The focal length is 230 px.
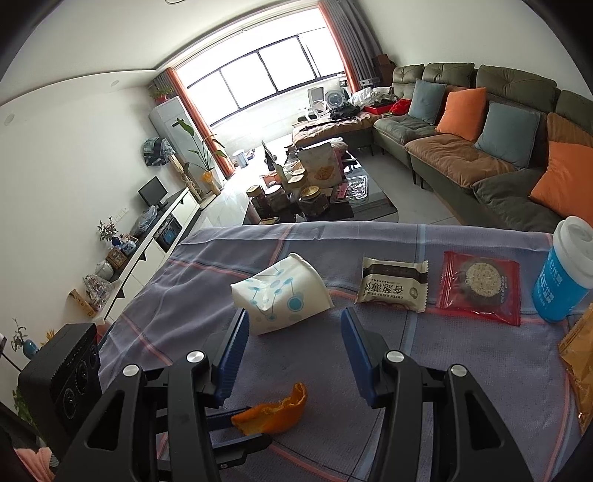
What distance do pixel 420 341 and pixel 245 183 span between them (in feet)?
9.746

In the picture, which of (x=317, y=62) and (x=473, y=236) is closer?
(x=473, y=236)

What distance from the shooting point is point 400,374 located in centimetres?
6.3

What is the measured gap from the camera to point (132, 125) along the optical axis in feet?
6.727

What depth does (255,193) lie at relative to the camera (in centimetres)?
100.3

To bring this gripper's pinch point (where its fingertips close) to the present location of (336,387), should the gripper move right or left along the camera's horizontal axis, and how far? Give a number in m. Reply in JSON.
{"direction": "right", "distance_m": 0.029}

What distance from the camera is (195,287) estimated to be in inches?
11.05

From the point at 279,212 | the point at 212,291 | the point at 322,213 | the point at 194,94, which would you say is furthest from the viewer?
the point at 194,94

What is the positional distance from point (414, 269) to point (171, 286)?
1.059ft

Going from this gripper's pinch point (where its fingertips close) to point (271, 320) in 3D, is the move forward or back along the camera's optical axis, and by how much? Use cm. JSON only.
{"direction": "forward", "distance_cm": 4.4}

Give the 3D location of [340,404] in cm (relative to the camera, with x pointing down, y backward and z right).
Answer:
(10.1, -12.9, 3.2)

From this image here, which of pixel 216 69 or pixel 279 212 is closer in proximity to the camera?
pixel 279 212

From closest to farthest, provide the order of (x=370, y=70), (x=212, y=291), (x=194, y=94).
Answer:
(x=212, y=291) → (x=370, y=70) → (x=194, y=94)

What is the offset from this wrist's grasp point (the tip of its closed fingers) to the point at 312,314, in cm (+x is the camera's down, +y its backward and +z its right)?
(0.9, -4.3, 1.3)

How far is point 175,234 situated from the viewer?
2130 millimetres

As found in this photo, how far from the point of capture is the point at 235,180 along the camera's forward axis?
316.0 centimetres

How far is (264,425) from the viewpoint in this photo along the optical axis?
0.411ft

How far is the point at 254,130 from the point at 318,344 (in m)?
4.603

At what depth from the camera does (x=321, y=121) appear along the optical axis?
7.490 ft

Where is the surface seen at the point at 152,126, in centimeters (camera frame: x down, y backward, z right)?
(-183.5, -240.9, -202.2)

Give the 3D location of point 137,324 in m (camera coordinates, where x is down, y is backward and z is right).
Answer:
(0.108, -0.284, -0.245)

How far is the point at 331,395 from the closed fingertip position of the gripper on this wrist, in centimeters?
6.7

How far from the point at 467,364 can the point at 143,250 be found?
212.6 centimetres

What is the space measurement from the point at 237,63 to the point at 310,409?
4974mm

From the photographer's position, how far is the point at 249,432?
0.407 feet

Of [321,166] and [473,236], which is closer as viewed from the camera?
[473,236]

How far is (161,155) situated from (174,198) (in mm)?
678
